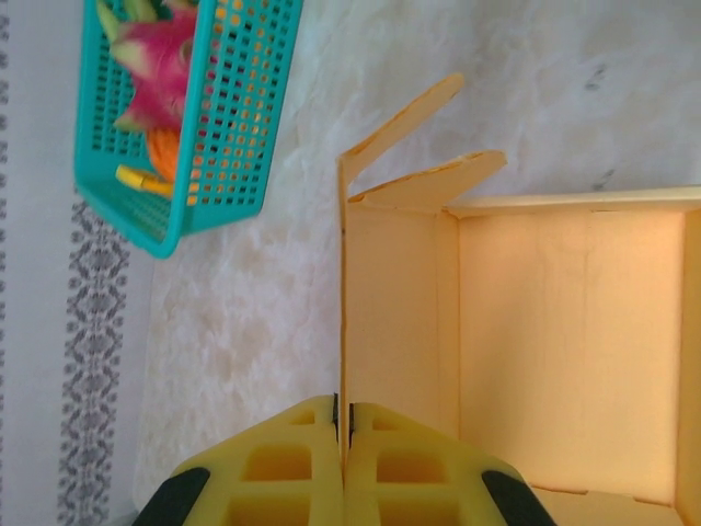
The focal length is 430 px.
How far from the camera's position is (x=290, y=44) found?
14.64 inches

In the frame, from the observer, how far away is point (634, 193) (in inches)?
6.68

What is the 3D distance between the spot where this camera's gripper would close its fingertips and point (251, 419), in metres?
0.389

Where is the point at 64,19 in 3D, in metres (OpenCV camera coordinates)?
(-0.292, -0.258, 0.445)

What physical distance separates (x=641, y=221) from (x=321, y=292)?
0.239 m

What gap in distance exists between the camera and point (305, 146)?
0.376 m

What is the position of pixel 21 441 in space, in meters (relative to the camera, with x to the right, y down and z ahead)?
(-0.413, 0.223, 0.546)

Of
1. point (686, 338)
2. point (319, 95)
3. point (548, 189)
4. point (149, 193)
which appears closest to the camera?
point (686, 338)

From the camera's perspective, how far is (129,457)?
66.4cm

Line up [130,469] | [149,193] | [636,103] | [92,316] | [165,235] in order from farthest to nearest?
[130,469] > [92,316] > [149,193] > [165,235] > [636,103]

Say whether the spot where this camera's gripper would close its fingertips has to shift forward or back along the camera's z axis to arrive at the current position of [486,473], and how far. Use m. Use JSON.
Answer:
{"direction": "back", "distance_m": 0.031}

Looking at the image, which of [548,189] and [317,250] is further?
[317,250]

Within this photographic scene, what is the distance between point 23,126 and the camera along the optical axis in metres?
0.449

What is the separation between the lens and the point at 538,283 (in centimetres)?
21.1

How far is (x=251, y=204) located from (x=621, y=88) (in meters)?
0.296

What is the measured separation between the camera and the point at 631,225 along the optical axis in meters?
0.190

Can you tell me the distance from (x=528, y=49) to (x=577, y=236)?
0.390ft

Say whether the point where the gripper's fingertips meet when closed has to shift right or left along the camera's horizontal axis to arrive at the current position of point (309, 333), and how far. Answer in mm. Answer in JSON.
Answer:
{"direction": "left", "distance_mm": 31}

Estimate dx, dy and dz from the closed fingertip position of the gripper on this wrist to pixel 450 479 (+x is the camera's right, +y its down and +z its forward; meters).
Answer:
(0.015, -0.003, -0.031)

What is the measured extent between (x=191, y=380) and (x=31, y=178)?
29.2 centimetres

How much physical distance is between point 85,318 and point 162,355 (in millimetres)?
108

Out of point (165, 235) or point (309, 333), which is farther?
point (309, 333)

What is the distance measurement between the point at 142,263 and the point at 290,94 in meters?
0.336

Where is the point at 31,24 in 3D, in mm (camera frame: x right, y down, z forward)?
(-313, -243, 428)

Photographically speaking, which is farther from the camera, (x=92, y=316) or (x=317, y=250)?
(x=92, y=316)

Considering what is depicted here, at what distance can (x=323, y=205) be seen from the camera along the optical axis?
36.4cm

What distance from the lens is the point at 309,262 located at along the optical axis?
37.9 cm
